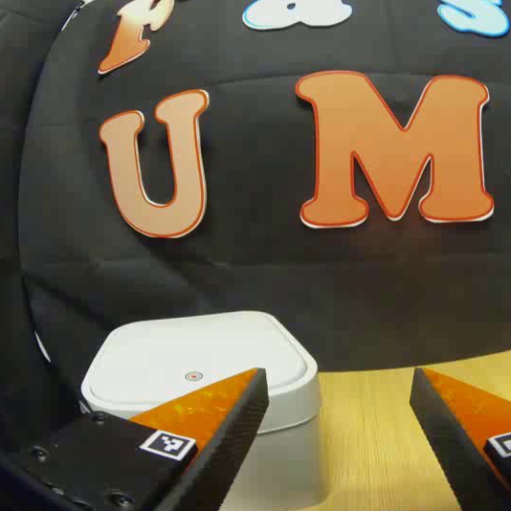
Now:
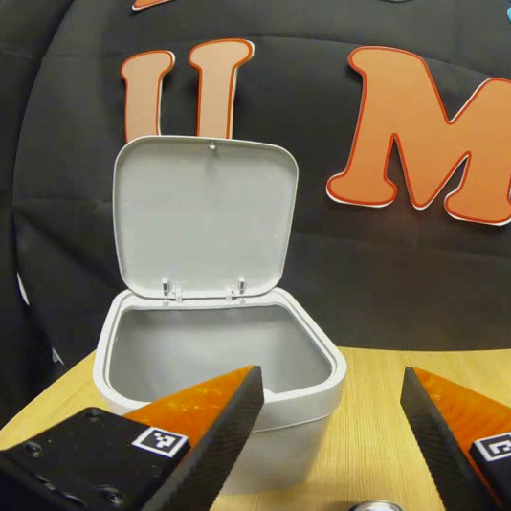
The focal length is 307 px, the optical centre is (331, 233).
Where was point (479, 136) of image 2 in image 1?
[437, 136]
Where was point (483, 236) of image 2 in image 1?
[470, 234]
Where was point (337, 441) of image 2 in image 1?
[353, 461]
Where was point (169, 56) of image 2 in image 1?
[139, 116]
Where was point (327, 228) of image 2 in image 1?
[312, 255]
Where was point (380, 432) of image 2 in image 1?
[404, 448]
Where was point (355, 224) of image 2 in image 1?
[337, 246]
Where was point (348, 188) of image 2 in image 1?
[321, 212]
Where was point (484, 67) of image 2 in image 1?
[426, 69]
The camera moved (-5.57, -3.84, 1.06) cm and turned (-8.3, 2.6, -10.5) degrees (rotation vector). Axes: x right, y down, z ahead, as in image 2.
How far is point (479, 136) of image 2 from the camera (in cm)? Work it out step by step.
In image 1: (437, 136)
Lens distortion: too large to triangulate
Estimated depth ≈ 48.2 cm
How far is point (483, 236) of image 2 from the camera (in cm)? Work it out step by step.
In image 1: (470, 234)
Lens distortion: too large to triangulate
Estimated depth ≈ 56.6 cm
